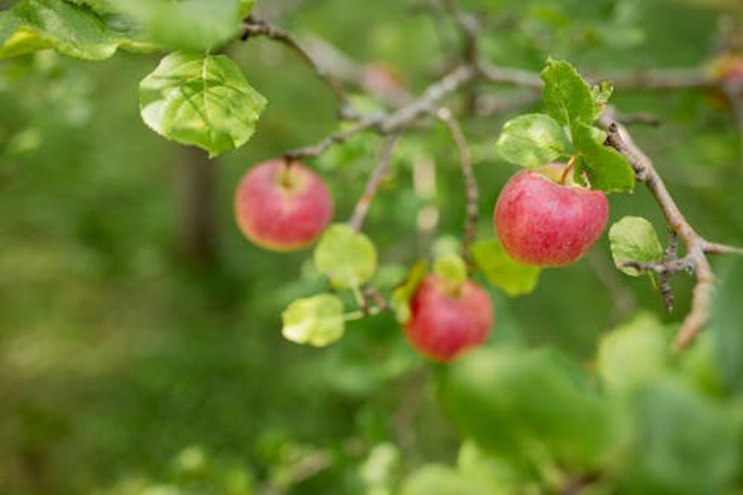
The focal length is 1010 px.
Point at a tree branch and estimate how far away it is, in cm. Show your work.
Pixel: (676, 228)
Edges: (608, 112), (706, 320)
Size in pixels = √((706 - 608)² + (320 - 112)²) = 230 px
Physical size ≈ 12.4 cm
Distance from the camera = focal length × physical size / size in pixels = 1010 × 12.4 / 230 = 54.5 cm
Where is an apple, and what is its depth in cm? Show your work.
Pixel: (549, 216)
Edges: (494, 216), (608, 214)
Size in pixels = √((608 - 494)² + (216 - 214)²) = 114 px
Physical size ≈ 6.9 cm
Distance from the camera = focal length × physical size / size in pixels = 1010 × 6.9 / 114 = 61.1 cm
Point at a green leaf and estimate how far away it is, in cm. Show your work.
Pixel: (526, 406)
Edges: (445, 375), (610, 436)
Size in pixels = √((610 - 445)² + (436 - 375)²) = 176 px
Physical size ≈ 7.4 cm
Distance from the camera = focal length × physical size / size in pixels = 1010 × 7.4 / 176 = 42.5 cm
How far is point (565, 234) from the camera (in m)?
0.60
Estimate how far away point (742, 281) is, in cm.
42.6
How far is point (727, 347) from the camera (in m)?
0.42
